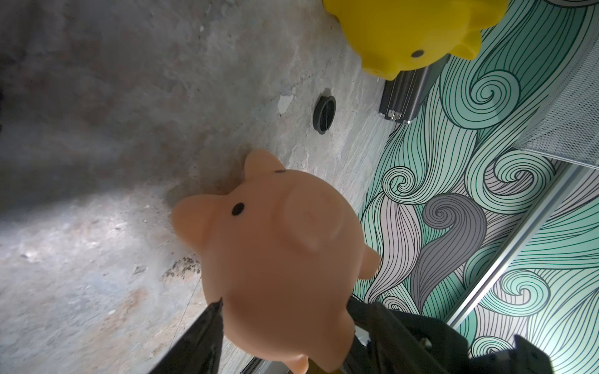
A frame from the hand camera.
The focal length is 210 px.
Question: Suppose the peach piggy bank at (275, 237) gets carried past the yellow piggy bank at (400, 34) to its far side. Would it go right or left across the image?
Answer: Right

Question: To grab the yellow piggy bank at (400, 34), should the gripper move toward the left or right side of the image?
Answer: Right

